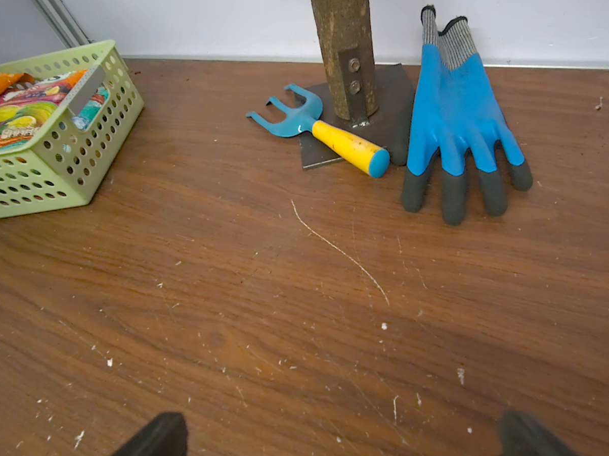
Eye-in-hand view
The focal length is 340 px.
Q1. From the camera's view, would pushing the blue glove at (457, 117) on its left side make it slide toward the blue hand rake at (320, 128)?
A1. No.

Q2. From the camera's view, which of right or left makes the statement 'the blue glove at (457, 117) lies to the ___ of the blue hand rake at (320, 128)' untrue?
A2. Left.

